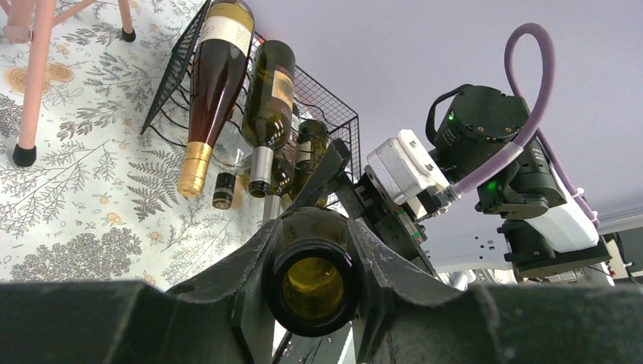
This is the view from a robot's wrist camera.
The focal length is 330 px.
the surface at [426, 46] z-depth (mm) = 708
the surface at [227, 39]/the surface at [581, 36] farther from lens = surface at [581, 36]
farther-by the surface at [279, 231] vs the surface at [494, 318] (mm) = 88
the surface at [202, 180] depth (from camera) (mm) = 383
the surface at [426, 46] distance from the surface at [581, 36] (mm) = 279
